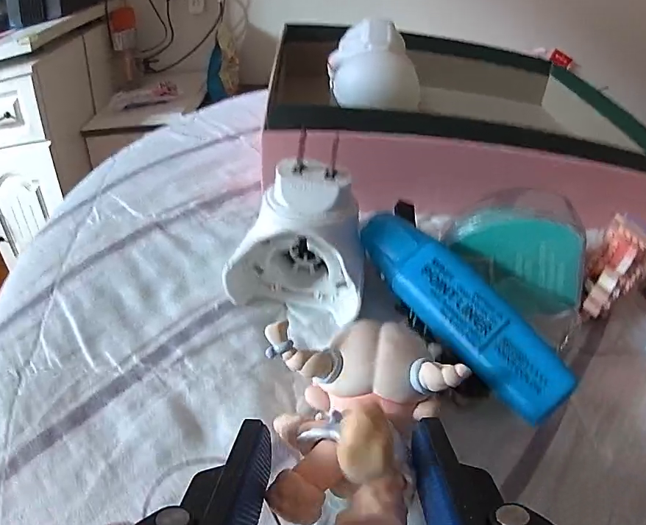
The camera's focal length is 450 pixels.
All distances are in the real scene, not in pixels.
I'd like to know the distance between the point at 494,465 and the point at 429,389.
About 4.4 cm
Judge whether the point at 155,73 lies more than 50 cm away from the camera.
Yes
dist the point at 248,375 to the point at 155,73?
About 135.2 cm
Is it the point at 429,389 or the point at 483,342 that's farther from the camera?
The point at 483,342
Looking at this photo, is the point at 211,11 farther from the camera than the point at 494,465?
Yes
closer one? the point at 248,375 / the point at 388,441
The point at 388,441
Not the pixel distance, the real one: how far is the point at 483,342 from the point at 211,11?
About 132.8 cm
